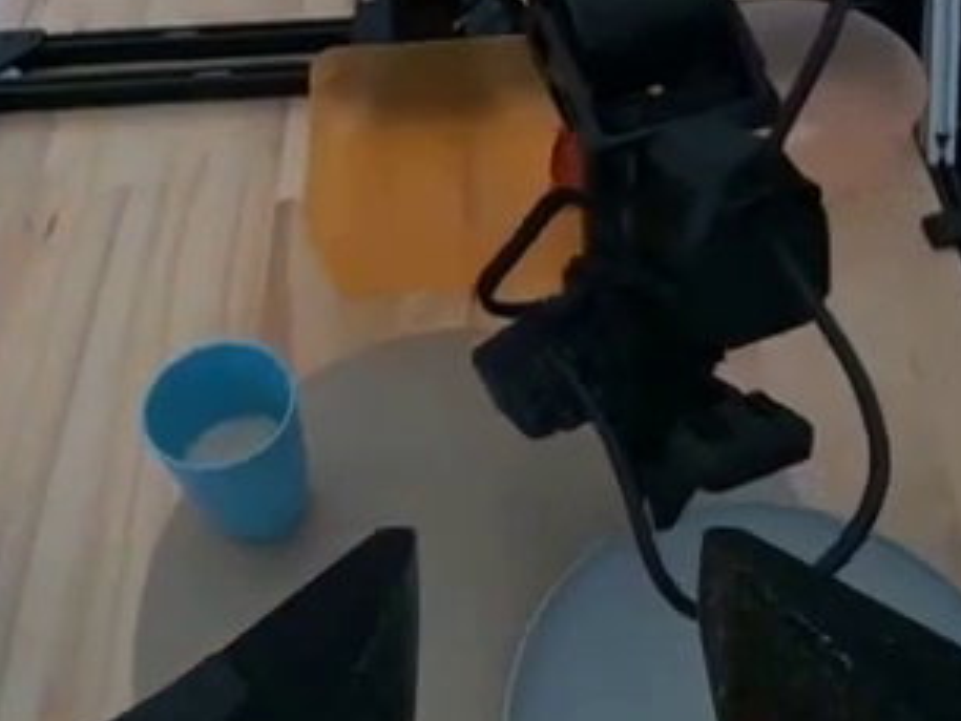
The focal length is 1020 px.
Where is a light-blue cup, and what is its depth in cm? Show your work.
Pixel: (228, 382)
Endpoints: (209, 343), (240, 539)
Apparent span = √((240 − 209)² + (539 − 343)²) = 198 px
True span ≈ 10.8 cm
Depth = focal length × true span ÷ apparent span = 1020 × 10.8 ÷ 198 = 55.6 cm
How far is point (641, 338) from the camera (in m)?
0.437
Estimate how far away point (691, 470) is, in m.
0.426
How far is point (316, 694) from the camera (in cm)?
6.9
